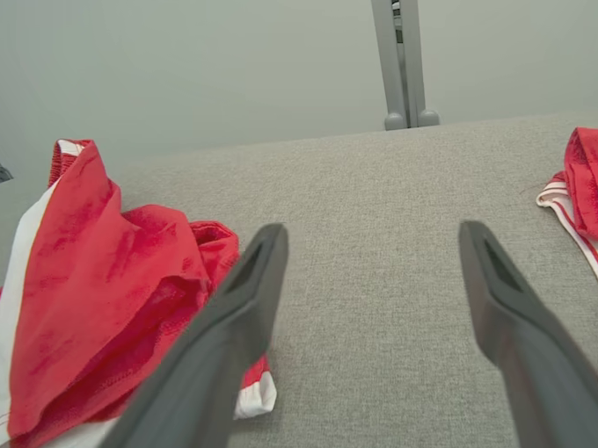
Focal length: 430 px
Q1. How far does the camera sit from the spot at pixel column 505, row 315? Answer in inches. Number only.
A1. 3.0

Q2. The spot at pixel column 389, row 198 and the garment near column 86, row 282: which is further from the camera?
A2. spot at pixel column 389, row 198

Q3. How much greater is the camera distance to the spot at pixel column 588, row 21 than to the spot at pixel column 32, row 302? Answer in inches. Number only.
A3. 13.6

